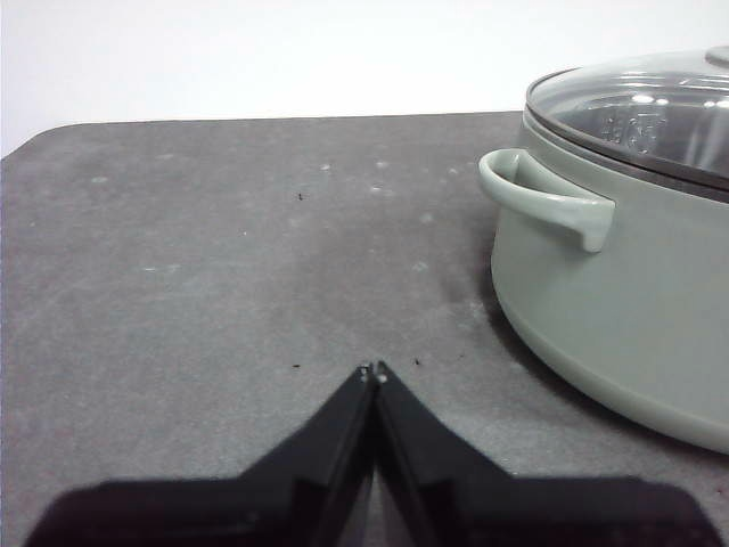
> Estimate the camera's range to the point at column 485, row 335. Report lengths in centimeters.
32.8
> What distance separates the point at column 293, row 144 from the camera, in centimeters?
64.4
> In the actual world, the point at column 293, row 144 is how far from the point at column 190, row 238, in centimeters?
25.2
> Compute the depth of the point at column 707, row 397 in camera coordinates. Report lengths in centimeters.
21.5
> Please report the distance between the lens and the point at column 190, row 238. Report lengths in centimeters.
43.6
